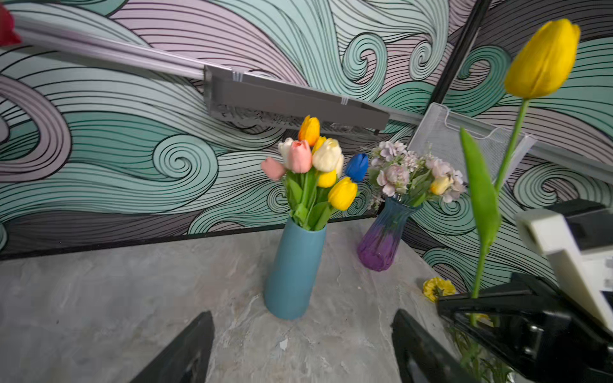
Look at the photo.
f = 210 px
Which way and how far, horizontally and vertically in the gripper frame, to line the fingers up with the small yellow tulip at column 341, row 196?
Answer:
Right by 56 millimeters, then down by 50 millimeters
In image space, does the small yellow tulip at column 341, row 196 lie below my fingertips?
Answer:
No
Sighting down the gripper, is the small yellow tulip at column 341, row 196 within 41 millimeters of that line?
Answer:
No
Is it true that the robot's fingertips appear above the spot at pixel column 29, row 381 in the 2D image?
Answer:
Yes
